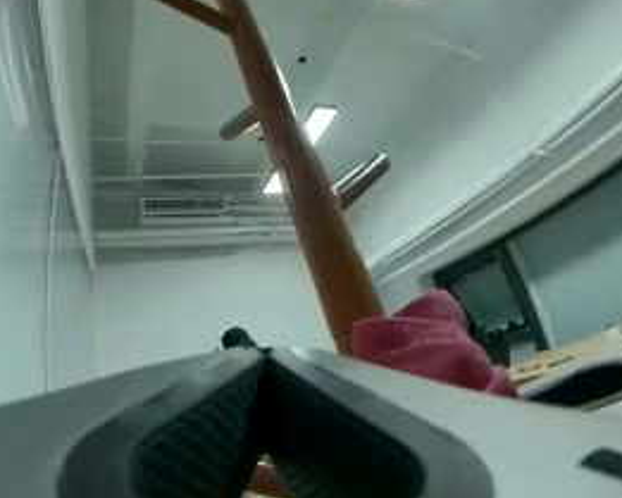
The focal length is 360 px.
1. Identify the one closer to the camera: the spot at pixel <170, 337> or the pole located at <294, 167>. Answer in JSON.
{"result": "pole located at <294, 167>"}
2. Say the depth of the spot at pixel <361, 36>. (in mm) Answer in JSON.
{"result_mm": 2267}
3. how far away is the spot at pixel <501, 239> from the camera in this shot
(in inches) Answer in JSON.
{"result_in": 137.6}
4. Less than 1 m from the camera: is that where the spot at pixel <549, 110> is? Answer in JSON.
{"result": false}
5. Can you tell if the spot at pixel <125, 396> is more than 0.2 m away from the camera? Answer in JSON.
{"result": false}
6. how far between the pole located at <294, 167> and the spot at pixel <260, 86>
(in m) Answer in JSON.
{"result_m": 0.082}
